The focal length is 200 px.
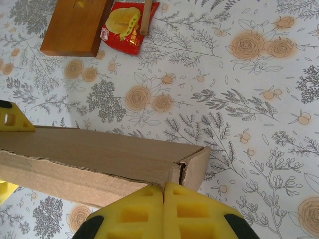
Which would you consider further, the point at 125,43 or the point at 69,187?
the point at 125,43

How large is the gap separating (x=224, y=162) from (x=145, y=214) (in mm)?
188

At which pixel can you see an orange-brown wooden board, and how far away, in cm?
[75, 25], 35.5 cm

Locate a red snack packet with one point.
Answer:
(127,22)

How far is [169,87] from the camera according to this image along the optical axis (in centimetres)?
28.7

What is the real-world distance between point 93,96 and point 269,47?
0.894 feet

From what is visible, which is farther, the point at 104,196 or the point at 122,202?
the point at 104,196

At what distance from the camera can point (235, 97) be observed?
10.04 inches

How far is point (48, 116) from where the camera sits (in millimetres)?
342

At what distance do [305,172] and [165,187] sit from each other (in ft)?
0.672

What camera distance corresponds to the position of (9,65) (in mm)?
411

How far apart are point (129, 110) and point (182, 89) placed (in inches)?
3.34

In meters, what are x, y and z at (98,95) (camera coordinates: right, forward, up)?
(-0.102, 0.321, 0.041)

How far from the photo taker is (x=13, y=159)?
11.4 cm

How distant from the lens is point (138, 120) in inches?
11.34

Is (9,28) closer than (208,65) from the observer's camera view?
No

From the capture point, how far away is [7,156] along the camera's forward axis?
0.116 meters

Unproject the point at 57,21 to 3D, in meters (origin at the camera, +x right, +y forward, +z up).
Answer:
(-0.200, 0.373, 0.190)

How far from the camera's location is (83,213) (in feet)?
0.905
